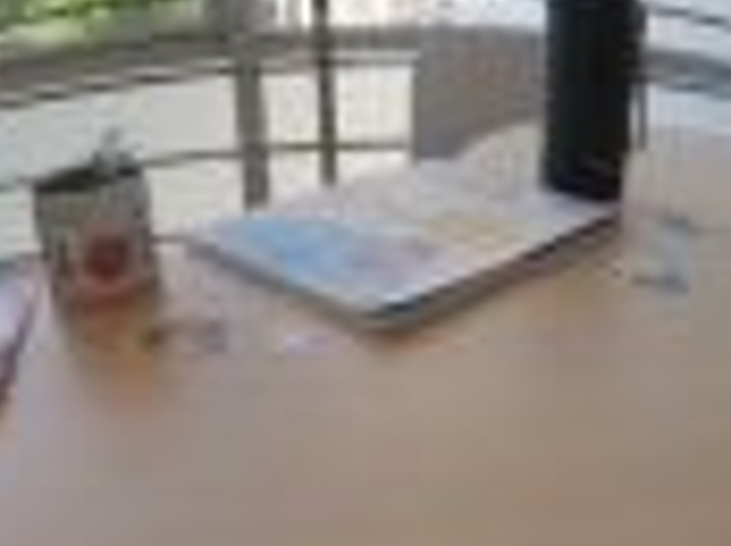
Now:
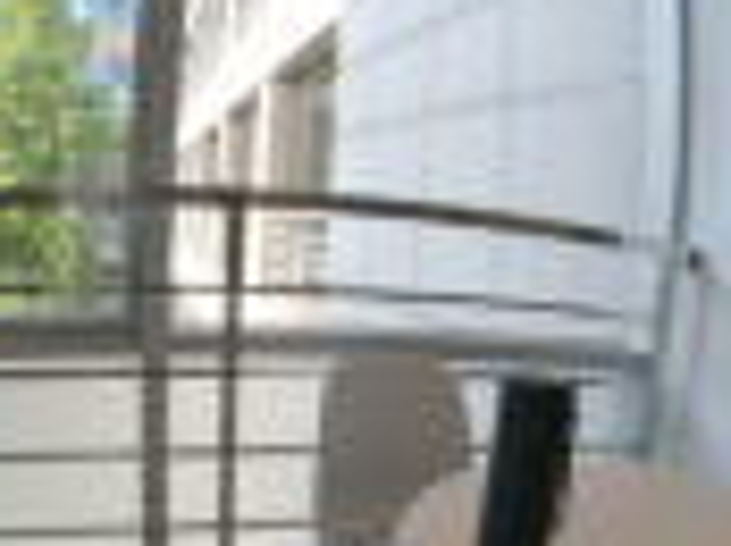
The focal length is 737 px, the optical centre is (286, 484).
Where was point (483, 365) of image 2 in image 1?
hidden
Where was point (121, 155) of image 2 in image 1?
out of view
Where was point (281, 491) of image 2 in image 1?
hidden
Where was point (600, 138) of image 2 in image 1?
out of view
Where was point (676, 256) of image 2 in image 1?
out of view
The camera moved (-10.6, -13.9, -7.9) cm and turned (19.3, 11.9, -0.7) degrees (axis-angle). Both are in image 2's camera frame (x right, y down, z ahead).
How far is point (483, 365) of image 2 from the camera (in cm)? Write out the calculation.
In image 1: hidden, so can't triangulate
Depth by eye ≈ 206.9 cm
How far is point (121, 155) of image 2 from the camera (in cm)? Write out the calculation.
In image 1: out of view, so can't triangulate
Depth by eye ≈ 165.8 cm
